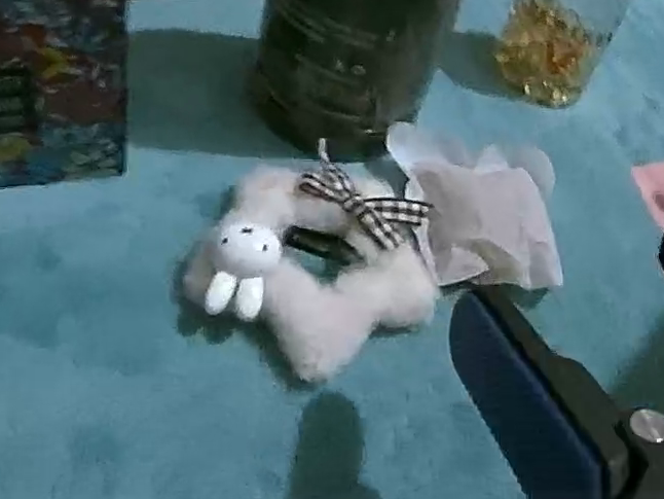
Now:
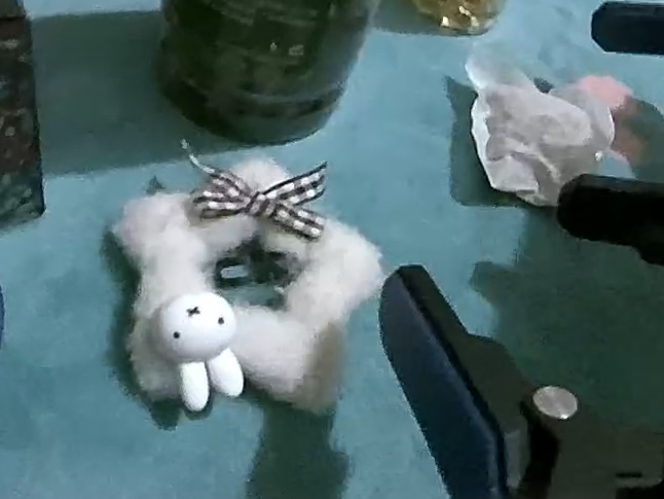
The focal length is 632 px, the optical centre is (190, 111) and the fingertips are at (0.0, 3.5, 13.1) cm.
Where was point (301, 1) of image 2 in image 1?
[364, 26]
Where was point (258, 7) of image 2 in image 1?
[328, 27]
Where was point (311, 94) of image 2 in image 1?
[373, 117]
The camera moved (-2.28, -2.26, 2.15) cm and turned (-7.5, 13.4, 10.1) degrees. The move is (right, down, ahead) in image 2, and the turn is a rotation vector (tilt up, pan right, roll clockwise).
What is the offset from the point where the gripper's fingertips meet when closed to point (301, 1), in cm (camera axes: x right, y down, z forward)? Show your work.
Same point in image 1: (364, 26)
Lens distortion: small
Corrected for the turn = (364, 26) rotated by (7.5, -13.4, -10.1) degrees = (191, -72)
Disparity in x = 191 - 301 = -110 px
Pixels from centre = 191 - 190 = 1 px
Depth = (focal length * move right - pixels from centre * move ahead) / disparity = (632 * (-2.28) - 1 * 2.15) / (-110) = (-1440.96 - 2.15) / (-110) = -1443.11 / (-110) = 13.1 cm
Right of the camera = (x - centre x) * depth / focal length = (301 - 190) * 13.1 / 632 = 2.3 cm
Down from the camera = (y - centre y) * depth / focal length = (1 - 111) * 13.1 / 632 = -2.3 cm
From the fingertips = (right, down, depth) - fingertips = (2.3, -2.3, 13.1) - (0.0, 3.5, 13.1) = (2.3, -5.8, 0.0) cm
Between the fingers? no
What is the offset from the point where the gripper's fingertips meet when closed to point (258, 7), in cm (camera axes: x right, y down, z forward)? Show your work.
Same point in image 1: (328, 27)
Lens distortion: small
Corrected for the turn = (328, 27) rotated by (7.5, -13.4, -10.1) degrees = (156, -67)
Disparity in x = 156 - 258 = -102 px
Pixels from centre = 156 - 190 = -34 px
Depth = (focal length * move right - pixels from centre * move ahead) / disparity = (632 * (-2.28) - (-34) * 2.15) / (-102) = (-1440.96 - (-73.1)) / (-102) = -1367.86 / (-102) = 13.4 cm
Right of the camera = (x - centre x) * depth / focal length = (258 - 190) * 13.4 / 632 = 1.4 cm
Down from the camera = (y - centre y) * depth / focal length = (7 - 111) * 13.4 / 632 = -2.2 cm
From the fingertips = (right, down, depth) - fingertips = (1.4, -2.2, 13.4) - (0.0, 3.5, 13.1) = (1.4, -5.7, 0.3) cm
Between the fingers? no
